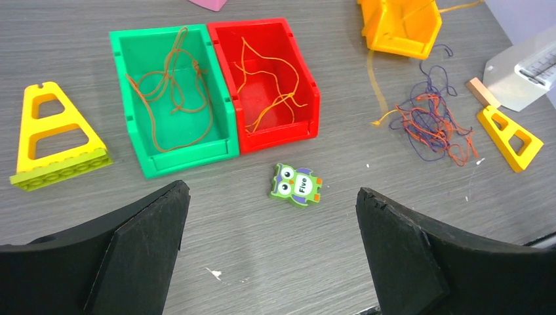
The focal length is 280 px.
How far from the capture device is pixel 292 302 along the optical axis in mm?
356

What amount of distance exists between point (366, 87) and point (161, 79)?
34.7 cm

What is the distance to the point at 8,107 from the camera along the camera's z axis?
362mm

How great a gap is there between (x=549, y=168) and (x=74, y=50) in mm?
862

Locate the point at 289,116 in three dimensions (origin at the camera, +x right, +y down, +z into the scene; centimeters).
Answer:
(1.8, -6.6, 45.2)

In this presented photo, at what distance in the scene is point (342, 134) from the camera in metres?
0.467

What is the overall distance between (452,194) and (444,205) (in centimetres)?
3.0

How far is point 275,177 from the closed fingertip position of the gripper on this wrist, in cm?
24.4

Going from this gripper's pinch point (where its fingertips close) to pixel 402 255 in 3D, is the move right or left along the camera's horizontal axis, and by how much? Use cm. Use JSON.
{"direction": "right", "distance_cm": 4.6}

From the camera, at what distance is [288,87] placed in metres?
0.441

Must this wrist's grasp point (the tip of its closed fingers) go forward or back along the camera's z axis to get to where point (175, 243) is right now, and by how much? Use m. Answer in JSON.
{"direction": "back", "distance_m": 0.019}

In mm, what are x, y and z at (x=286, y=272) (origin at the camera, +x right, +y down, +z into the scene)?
(11, 148, 368)

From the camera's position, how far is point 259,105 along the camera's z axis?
44.7cm

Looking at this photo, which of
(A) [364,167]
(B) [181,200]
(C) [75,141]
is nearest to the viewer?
(B) [181,200]

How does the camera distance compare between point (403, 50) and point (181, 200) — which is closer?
point (181, 200)

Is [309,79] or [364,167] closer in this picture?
[309,79]

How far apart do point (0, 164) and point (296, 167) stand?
0.371 meters

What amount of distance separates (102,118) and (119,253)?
0.367 meters

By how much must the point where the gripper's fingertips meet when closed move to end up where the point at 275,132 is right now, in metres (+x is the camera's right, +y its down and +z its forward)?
(-0.001, -0.054, 0.237)

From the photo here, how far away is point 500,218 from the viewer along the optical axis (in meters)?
0.479

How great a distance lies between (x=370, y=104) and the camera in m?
0.505

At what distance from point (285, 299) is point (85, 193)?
11.09 inches

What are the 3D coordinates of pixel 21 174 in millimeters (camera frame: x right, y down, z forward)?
(-284, 18, 311)

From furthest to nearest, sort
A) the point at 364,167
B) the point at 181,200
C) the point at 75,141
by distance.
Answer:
1. the point at 364,167
2. the point at 75,141
3. the point at 181,200

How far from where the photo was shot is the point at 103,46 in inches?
16.71

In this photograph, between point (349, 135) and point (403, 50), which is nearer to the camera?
point (349, 135)

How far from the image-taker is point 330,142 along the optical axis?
45.7 cm
